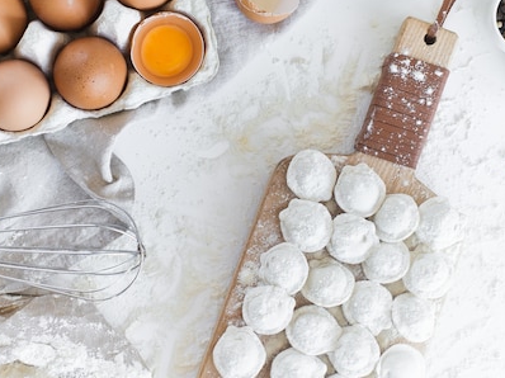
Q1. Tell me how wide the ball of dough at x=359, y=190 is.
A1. ~33mm

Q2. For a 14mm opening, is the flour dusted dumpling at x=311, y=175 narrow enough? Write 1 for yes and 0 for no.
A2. 0

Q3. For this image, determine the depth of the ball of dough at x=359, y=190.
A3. ~713mm

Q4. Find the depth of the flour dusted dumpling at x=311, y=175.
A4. ~715mm

